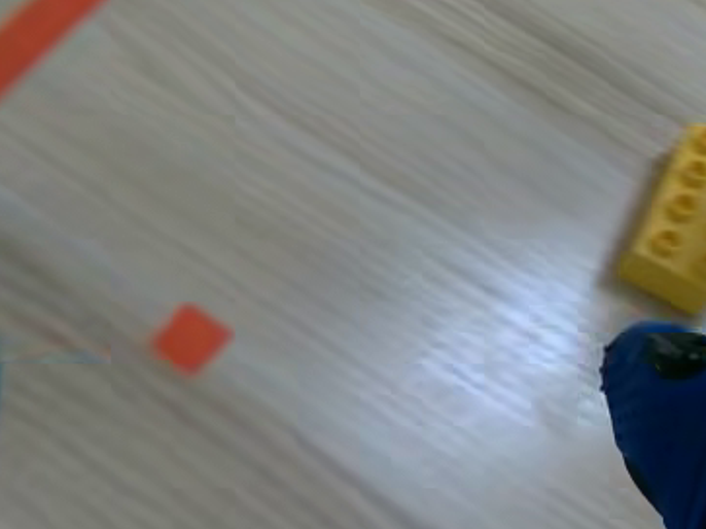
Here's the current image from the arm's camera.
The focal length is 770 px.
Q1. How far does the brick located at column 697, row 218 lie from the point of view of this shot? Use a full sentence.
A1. The z-distance from the camera to the brick located at column 697, row 218 is 27.3 cm.

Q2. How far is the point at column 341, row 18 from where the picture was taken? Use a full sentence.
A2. The depth at the point at column 341, row 18 is 31.1 cm.

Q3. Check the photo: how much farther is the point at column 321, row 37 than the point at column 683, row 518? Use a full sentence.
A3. Behind the point at column 683, row 518, at a greater camera distance, sits the point at column 321, row 37, by 21.1 cm.

